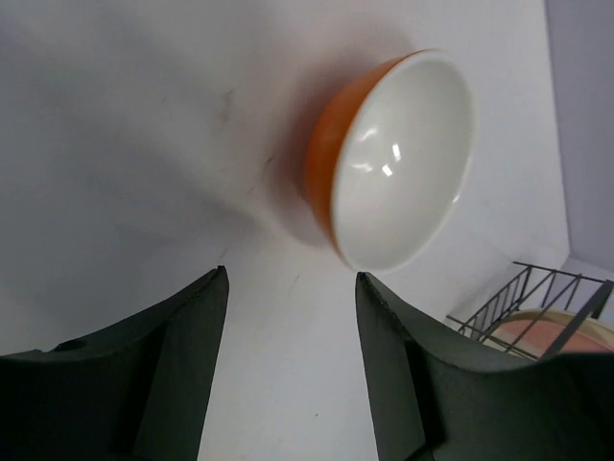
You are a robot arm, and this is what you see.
Give me the depth of the spot at x=461, y=315. 0.491 m
Quick one: depth of the spot at x=369, y=88? 0.157 m
Of the two, the spot at x=528, y=53 and the spot at x=200, y=99, which one is farther back? the spot at x=528, y=53
